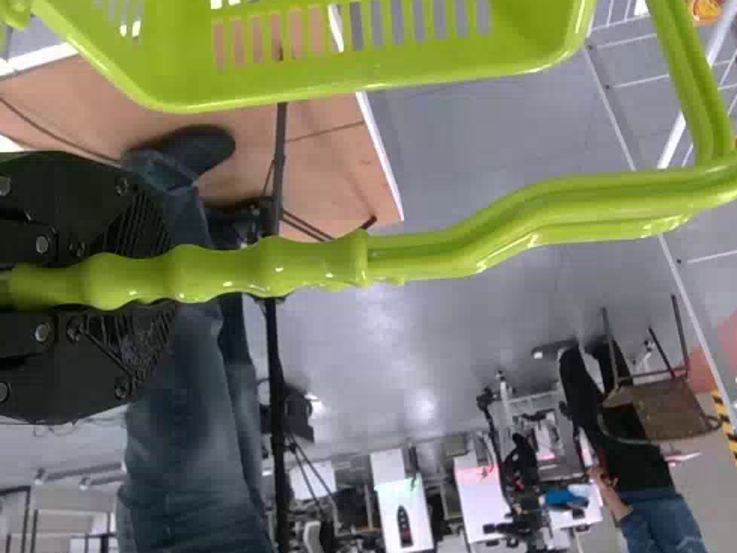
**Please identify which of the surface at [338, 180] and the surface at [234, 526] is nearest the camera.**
the surface at [234, 526]

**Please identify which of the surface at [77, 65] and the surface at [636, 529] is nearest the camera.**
the surface at [77, 65]

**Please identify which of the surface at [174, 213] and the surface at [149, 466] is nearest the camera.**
the surface at [149, 466]

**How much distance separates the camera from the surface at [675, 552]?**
2.85 m

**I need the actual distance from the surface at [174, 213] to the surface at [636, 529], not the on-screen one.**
2.75 m

